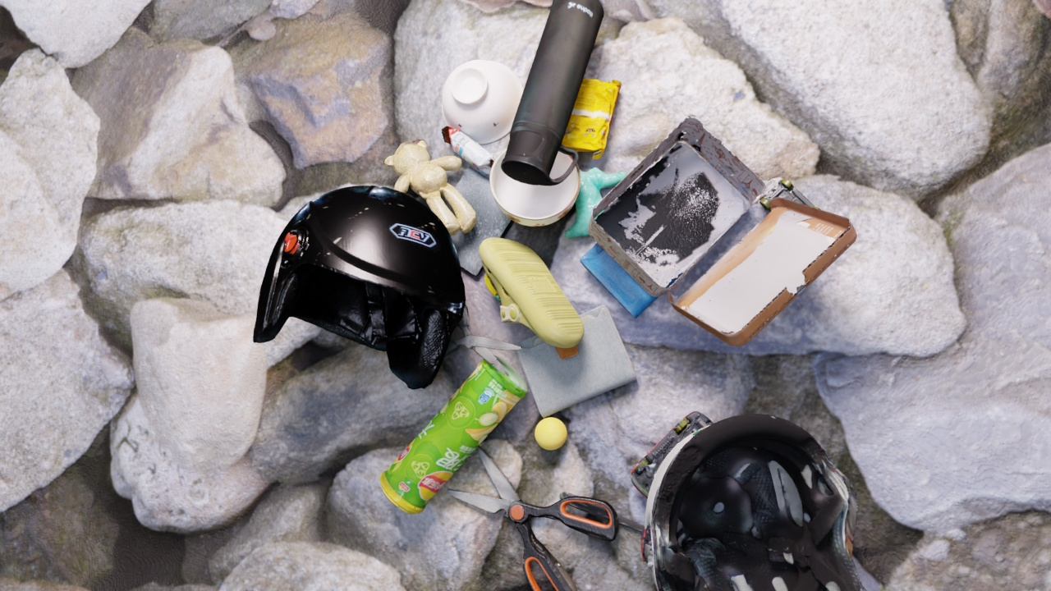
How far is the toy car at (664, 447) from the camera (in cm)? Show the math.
Endpoints: (701, 413), (635, 487)
Actual span ≈ 11.9 cm
Span in pixels = sqrt((701 - 635)^2 + (487 - 413)^2) = 99 px
Focal length ≈ 750 px
Distance from the camera = focal length * actual span / span in pixels = 750 * 11.9 / 99 = 90.2 cm
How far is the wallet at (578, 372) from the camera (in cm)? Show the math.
Endpoints: (527, 385), (623, 343)
Actual span ≈ 13.2 cm
Span in pixels = sqrt((623 - 527)^2 + (385 - 343)^2) = 105 px
Distance from the camera = focal length * actual span / span in pixels = 750 * 13.2 / 105 = 94.3 cm
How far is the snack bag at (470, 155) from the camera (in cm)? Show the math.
Endpoints: (442, 128), (490, 168)
Actual span ≈ 8.3 cm
Span in pixels = sqrt((490 - 442)^2 + (168 - 128)^2) = 62 px
Distance from the camera = focal length * actual span / span in pixels = 750 * 8.3 / 62 = 100.4 cm
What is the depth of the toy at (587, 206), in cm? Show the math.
Endpoints: (606, 173), (565, 237)
Actual span ≈ 9.8 cm
Span in pixels = sqrt((606 - 565)^2 + (237 - 173)^2) = 76 px
Distance from the camera = focal length * actual span / span in pixels = 750 * 9.8 / 76 = 96.7 cm
